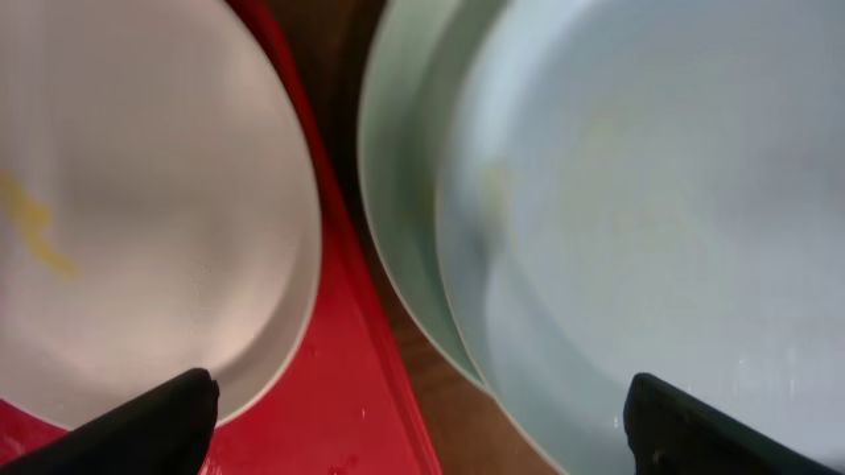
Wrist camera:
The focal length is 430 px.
what in-plane offset gets the end effector aligned with the white plate at 160,205 in the wrist cam view
A) 4.0 inches to the left and 0.5 inches up B) 4.0 inches to the right and 0.5 inches up
A
how to center the jaws on the red tray at 336,424? left or right, up or down, how much
A) 1.4 inches to the left and 2.9 inches up B) 1.4 inches to the right and 2.9 inches up C) 1.4 inches to the right and 2.9 inches down D) 1.4 inches to the left and 2.9 inches down
D
what's the forward distance to the red tray at 336,424 from the fingertips along the tool axis
A) 1.1 inches B) 2.2 inches
B
How far forward until the jaws are level with the white plate at 160,205?
A) 6.2 inches B) 21.5 inches C) 11.5 inches D) 3.3 inches
D
